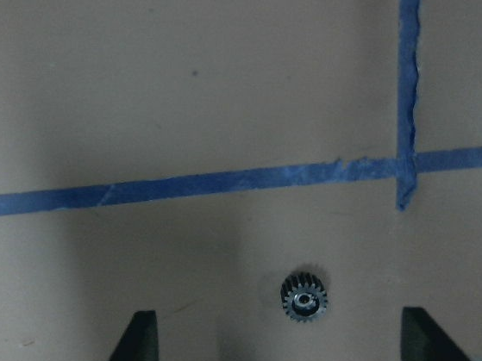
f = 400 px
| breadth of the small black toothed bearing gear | 2.1 cm |
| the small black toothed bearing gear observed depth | 19.3 cm |
